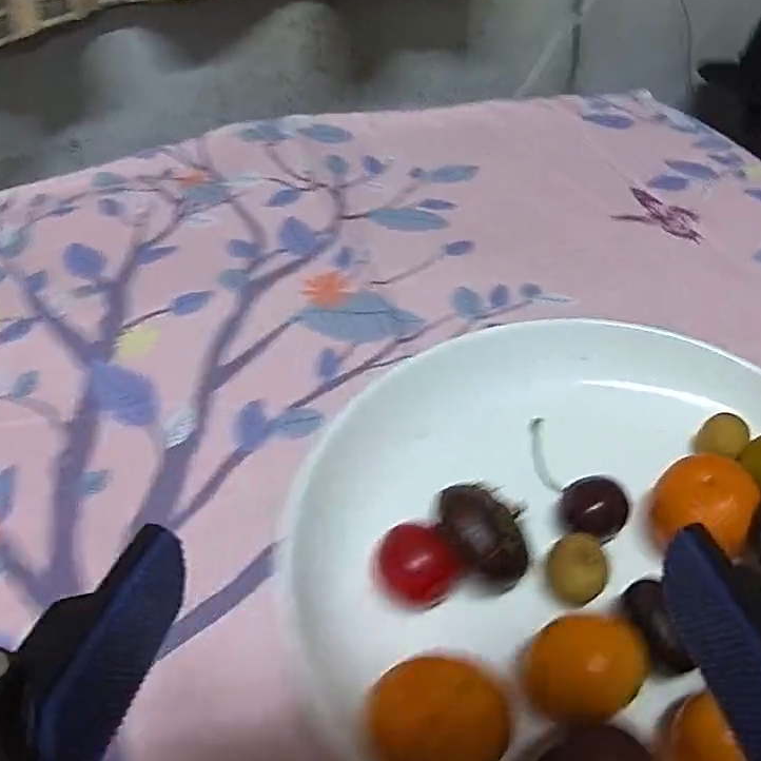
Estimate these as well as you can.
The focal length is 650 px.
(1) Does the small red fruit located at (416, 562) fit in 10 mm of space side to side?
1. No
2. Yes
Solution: 1.
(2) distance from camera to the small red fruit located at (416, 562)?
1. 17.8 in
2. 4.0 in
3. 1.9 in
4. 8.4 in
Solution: 4.
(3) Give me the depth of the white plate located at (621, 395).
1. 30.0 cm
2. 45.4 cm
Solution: 1.
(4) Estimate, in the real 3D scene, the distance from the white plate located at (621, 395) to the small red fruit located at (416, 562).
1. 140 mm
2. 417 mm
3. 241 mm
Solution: 1.
